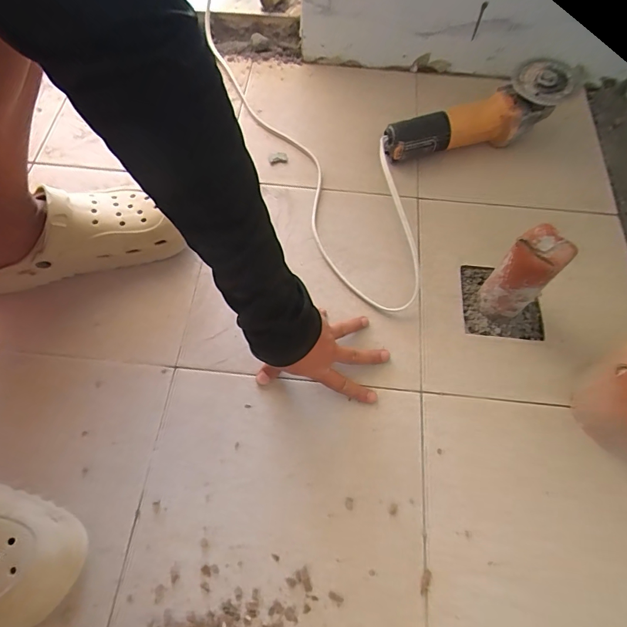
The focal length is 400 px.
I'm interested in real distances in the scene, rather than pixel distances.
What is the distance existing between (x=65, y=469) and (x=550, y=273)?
0.562 metres

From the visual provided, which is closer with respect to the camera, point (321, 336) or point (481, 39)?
point (321, 336)

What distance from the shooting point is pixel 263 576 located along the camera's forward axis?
39.6cm

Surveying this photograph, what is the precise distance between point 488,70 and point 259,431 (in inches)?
26.85

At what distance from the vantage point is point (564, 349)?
50.2 cm

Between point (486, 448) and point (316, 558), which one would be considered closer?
point (316, 558)

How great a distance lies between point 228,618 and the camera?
379 millimetres

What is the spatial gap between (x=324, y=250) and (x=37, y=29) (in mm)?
380

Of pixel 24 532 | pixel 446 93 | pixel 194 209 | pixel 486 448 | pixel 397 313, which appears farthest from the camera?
pixel 446 93

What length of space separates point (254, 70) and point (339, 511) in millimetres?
733

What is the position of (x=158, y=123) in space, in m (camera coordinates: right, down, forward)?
(-0.104, -0.127, 0.268)

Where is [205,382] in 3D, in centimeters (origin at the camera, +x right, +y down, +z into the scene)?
(-13.0, 8.3, 48.3)

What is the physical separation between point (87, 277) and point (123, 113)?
1.104 feet

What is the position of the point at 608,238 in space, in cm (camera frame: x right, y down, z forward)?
(41.6, -10.5, 56.5)

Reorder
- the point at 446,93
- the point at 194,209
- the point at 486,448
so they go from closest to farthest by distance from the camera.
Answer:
the point at 194,209 → the point at 486,448 → the point at 446,93

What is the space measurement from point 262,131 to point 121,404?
0.458 meters

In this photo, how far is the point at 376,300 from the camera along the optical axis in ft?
1.717

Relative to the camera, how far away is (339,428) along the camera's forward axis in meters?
0.462

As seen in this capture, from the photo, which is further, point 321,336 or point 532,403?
point 532,403

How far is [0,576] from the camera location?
1.138ft

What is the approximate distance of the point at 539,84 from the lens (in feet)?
1.832

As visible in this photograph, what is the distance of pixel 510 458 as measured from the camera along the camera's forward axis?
44.8 cm

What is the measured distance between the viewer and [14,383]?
1.570ft
